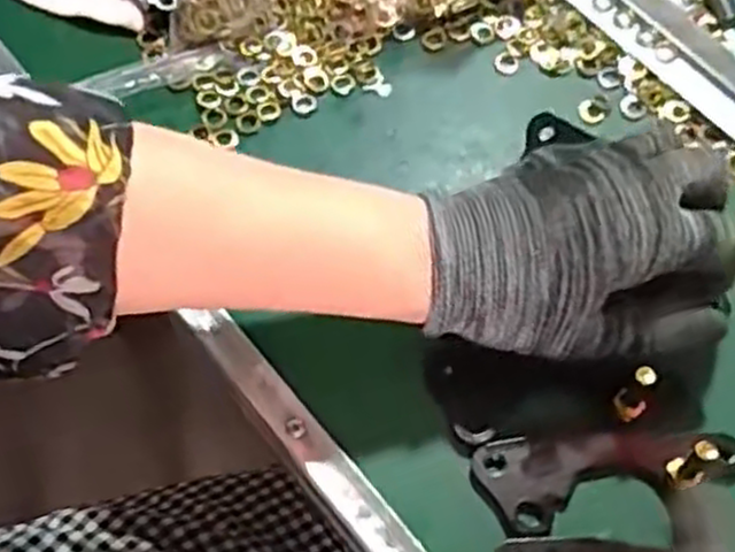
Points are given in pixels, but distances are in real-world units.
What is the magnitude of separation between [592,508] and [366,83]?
246 mm

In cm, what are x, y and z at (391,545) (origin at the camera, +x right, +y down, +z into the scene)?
(1.0, 11.0, 34.5)

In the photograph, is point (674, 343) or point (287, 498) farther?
point (287, 498)

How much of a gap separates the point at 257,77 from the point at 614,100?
0.603 ft

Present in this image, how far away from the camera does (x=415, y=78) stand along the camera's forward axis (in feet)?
1.548

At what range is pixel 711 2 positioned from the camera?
1.586ft

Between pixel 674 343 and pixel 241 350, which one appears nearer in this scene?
pixel 674 343

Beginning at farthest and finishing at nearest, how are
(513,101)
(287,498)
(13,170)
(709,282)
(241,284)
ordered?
(287,498), (513,101), (709,282), (241,284), (13,170)

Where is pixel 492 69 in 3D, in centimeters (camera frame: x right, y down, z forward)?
(6.6, -10.6, 47.1)

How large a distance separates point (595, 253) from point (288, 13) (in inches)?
9.11

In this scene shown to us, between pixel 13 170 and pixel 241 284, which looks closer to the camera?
pixel 13 170

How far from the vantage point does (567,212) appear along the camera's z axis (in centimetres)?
33.7

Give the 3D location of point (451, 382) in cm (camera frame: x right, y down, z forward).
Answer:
(3.7, 4.7, 37.9)

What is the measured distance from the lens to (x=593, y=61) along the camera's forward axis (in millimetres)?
470

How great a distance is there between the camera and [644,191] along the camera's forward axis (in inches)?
13.22

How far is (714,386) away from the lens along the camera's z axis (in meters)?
0.373

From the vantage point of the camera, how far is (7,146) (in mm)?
276

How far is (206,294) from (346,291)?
53 mm

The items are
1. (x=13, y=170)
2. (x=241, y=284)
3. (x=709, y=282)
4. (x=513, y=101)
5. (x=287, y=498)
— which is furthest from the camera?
(x=287, y=498)

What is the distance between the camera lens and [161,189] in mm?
314

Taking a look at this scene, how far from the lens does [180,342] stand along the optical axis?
1252 mm

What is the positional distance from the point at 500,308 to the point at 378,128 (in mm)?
152

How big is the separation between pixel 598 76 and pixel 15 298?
12.34 inches
